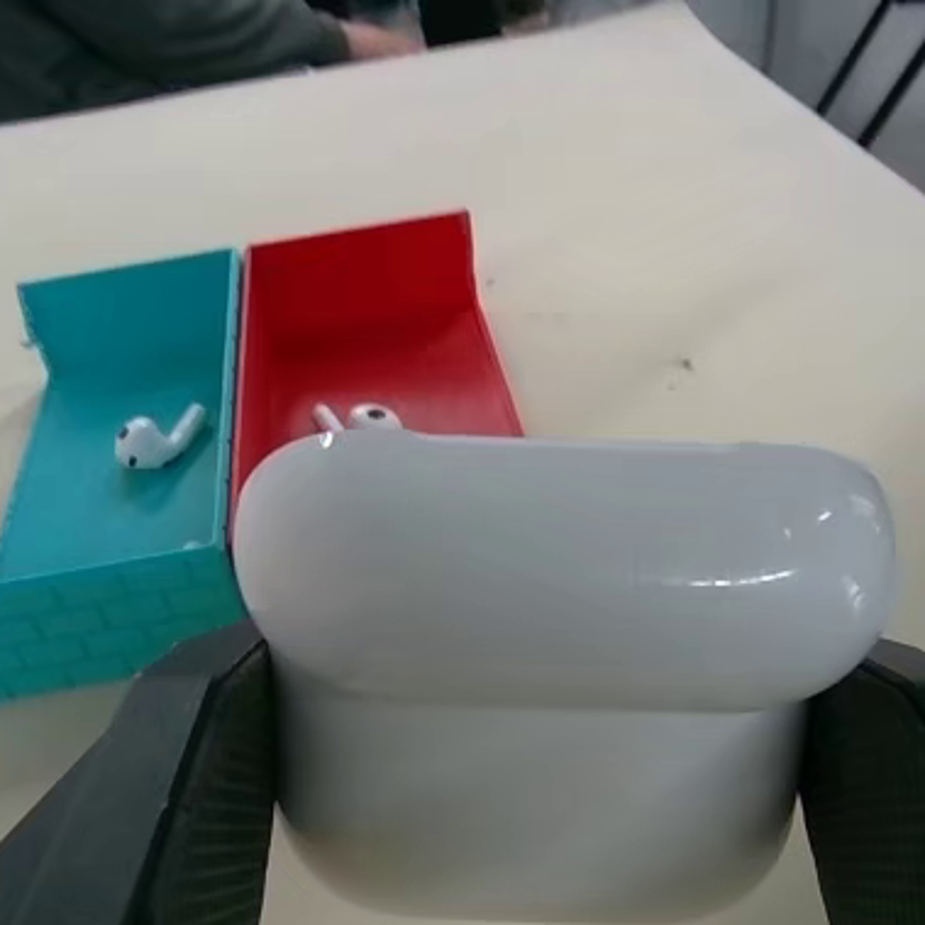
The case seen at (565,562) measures 48 millimetres across.
